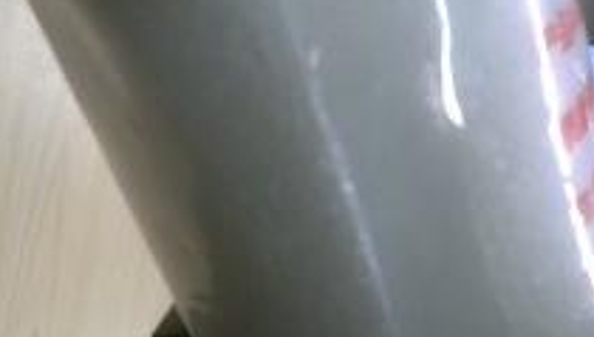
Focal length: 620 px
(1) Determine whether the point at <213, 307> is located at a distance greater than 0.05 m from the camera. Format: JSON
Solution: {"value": true}
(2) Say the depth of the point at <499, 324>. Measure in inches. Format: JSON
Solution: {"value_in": 2.6}
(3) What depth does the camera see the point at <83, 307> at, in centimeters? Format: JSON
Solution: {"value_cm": 25.9}
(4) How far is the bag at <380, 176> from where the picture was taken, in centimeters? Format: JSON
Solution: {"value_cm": 6.4}
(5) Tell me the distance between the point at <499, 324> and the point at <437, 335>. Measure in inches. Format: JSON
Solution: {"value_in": 0.3}
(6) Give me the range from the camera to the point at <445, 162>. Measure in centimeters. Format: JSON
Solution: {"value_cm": 6.4}
